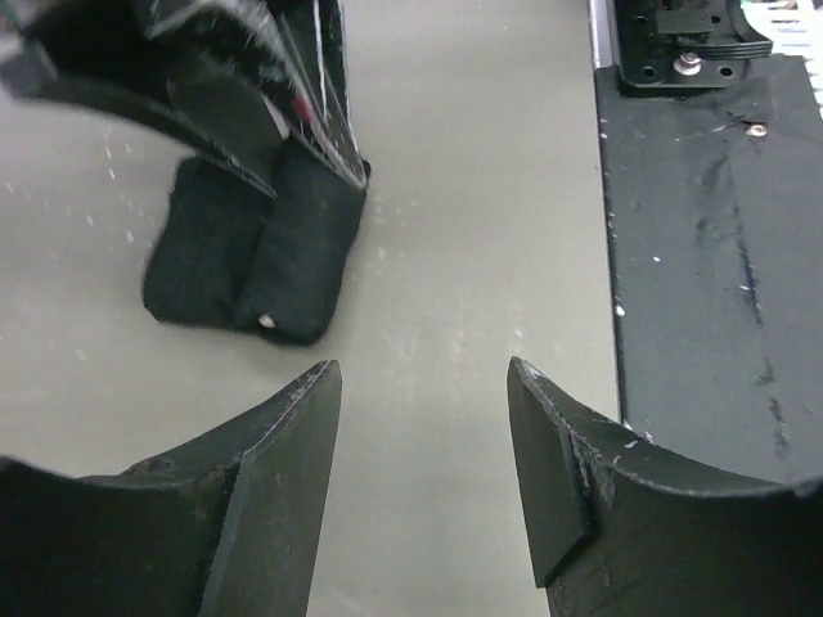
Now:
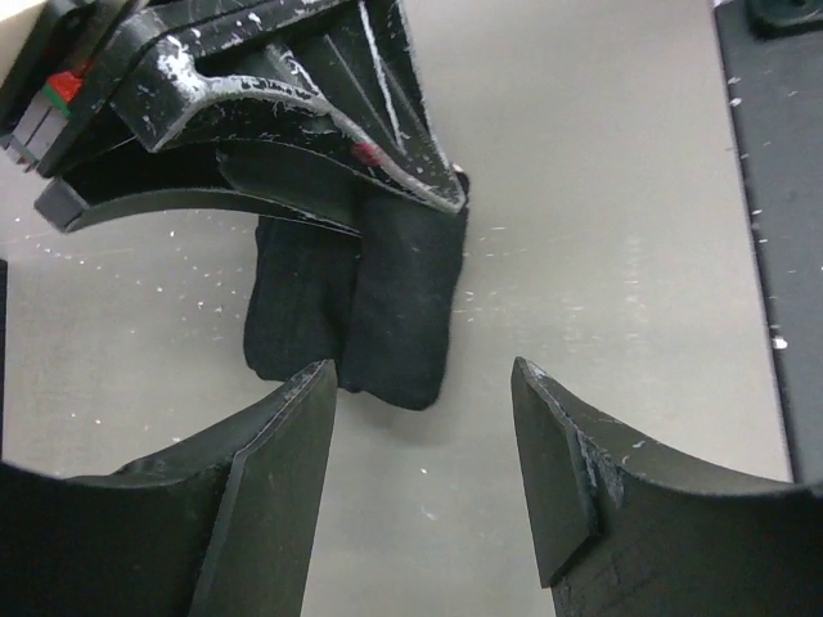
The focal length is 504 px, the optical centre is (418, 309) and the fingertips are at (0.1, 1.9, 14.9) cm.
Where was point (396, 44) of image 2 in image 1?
[333, 43]
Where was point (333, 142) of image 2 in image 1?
[280, 89]
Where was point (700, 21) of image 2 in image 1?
[584, 76]
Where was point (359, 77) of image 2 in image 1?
[302, 55]
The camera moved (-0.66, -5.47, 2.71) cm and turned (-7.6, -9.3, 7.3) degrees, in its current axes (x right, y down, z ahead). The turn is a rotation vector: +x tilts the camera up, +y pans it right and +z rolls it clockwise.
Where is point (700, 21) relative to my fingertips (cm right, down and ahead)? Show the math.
Match in image 1: (584, 76)
Lens distortion: small
With the camera's turn undone = (584, 76) rotated by (7.6, 9.3, -7.3) degrees = (657, -60)
Parallax in y = -60 - 21 = -81 px
Pixels from centre = -60 - 309 = -369 px
Depth = (focal length · move down - pixels from centre · move ahead) / parallax = (504 · (-5.47) - (-369) · 2.71) / (-81) = (-2756.88 - (-999.99)) / (-81) = -1756.89 / (-81) = 21.7 cm
Right of the camera ≈ 12.3 cm
Down from the camera ≈ -12.6 cm
From the fingertips = (right, down, depth) - fingertips = (12.3, -12.6, 21.7) - (0.1, 1.9, 14.9) = (12.2, -14.5, 6.8) cm
Between the fingers? no
